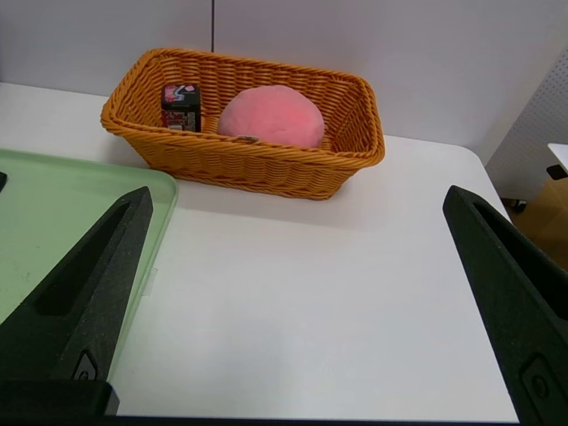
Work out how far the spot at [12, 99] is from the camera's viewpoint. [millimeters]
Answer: 522
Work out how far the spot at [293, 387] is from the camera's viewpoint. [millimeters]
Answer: 297
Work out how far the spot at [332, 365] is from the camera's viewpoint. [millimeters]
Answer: 316
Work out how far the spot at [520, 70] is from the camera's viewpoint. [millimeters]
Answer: 512
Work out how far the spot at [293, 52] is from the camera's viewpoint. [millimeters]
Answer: 501
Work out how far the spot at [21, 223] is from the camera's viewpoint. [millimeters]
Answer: 369
